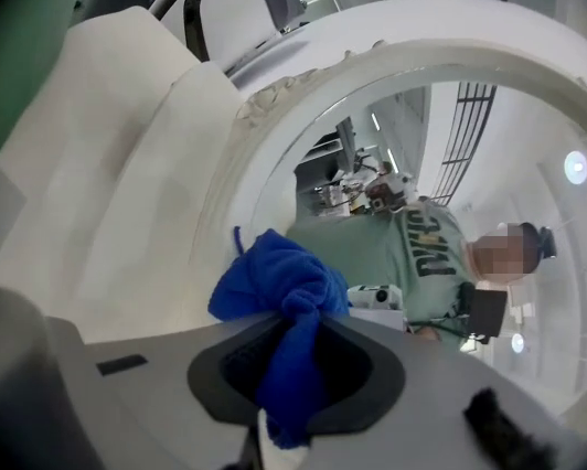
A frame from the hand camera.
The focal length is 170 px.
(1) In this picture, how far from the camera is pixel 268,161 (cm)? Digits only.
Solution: 19.8
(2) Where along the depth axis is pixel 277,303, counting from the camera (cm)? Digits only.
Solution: 10.2
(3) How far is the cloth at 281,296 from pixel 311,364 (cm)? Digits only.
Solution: 4.4
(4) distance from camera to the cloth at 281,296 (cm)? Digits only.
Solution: 10.2
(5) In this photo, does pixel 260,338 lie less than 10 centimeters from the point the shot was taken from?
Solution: Yes
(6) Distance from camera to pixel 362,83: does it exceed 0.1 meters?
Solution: Yes
